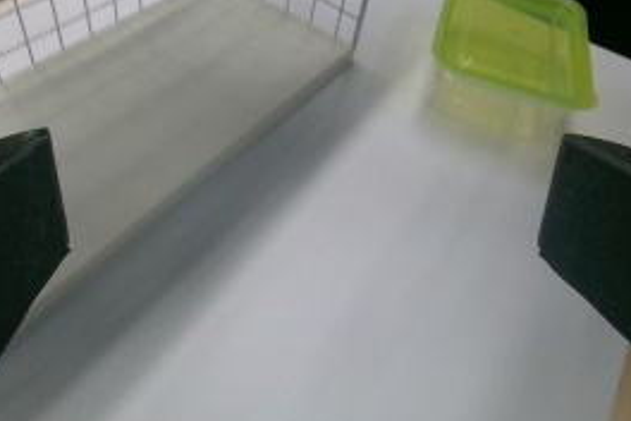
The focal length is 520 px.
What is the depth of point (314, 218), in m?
0.32
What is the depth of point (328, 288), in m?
0.29
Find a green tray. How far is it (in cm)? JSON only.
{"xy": [517, 39], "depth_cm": 45.6}
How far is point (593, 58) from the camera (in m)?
0.47
